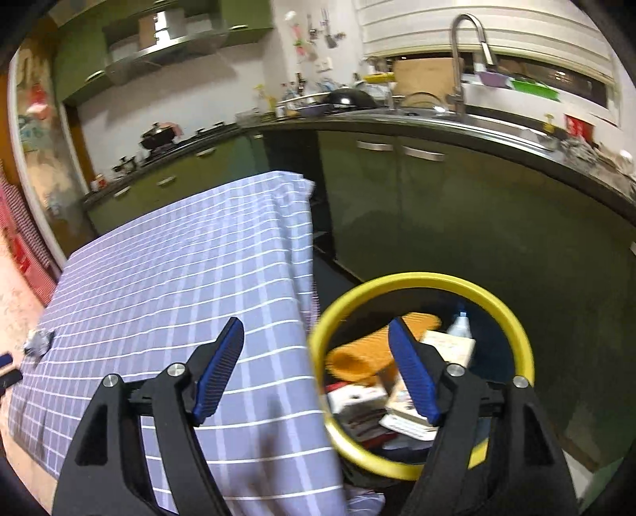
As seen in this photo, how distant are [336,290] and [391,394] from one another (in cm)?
100.0

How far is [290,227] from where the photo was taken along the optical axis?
38.0 cm

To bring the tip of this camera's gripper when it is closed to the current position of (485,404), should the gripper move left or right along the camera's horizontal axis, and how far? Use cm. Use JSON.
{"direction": "right", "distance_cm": 5.6}

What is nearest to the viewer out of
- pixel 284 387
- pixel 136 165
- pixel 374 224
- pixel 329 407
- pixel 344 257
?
pixel 284 387

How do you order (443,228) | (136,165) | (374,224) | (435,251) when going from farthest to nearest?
(136,165) > (374,224) > (435,251) > (443,228)

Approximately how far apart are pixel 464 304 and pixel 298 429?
235 millimetres

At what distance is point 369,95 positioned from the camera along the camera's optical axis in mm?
964

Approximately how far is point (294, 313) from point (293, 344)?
35 millimetres

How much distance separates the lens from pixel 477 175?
16.84 inches

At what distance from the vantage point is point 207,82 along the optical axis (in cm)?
153.5

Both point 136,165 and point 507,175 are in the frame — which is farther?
point 136,165

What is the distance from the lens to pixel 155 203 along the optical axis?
135.3 centimetres

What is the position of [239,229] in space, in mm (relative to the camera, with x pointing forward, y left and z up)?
(355, 114, 44)

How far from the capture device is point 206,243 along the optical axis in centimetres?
34.0

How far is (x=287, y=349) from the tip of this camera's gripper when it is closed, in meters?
0.065

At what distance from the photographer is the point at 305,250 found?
1.137 ft

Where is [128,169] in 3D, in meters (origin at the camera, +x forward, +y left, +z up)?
(1.282, 1.340, 0.640)

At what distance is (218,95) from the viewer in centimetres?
164.7

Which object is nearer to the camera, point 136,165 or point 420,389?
point 420,389

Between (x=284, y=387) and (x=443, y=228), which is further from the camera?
(x=443, y=228)

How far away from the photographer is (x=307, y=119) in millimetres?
920

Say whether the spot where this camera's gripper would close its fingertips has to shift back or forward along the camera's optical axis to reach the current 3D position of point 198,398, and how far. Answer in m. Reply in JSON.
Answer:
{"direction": "back", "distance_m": 0.068}

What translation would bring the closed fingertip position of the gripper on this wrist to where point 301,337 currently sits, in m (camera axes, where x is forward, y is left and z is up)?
(0.061, 0.012, -0.027)

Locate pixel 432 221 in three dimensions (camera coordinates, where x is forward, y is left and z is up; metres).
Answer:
(0.609, -0.321, 0.102)

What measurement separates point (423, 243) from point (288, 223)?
0.464 metres

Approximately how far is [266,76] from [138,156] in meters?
1.322

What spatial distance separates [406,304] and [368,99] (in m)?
1.069
